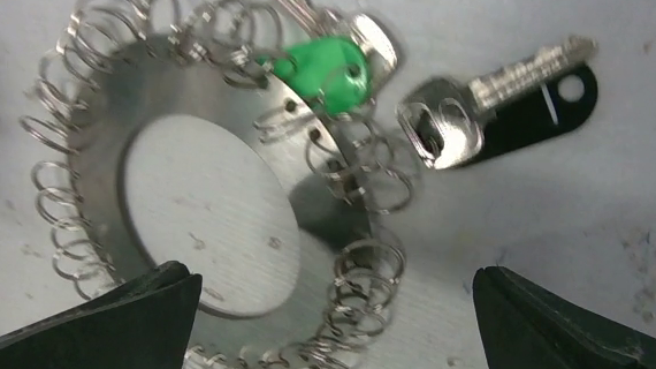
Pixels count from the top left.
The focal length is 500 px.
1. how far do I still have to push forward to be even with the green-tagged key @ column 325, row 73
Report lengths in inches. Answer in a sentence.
The along-axis distance from the fingertips to the green-tagged key @ column 325, row 73 works out to 1.8 in.
